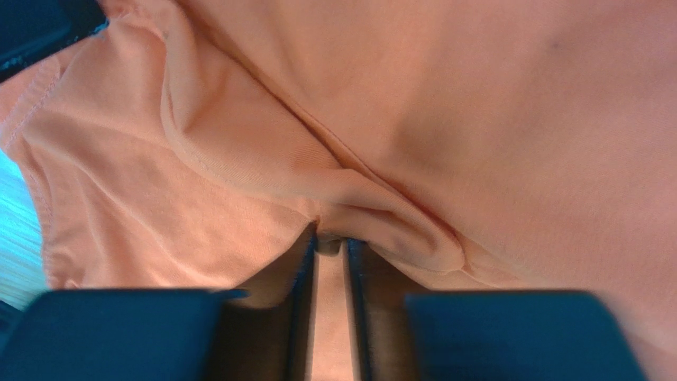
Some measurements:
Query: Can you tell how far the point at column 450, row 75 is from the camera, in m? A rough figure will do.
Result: 0.12 m
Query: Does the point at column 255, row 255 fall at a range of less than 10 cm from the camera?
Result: no
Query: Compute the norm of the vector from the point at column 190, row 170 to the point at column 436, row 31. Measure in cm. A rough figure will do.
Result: 12 cm
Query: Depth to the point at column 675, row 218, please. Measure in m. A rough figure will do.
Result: 0.11 m
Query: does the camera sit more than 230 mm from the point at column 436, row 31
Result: no
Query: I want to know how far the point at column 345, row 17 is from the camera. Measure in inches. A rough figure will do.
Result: 5 in
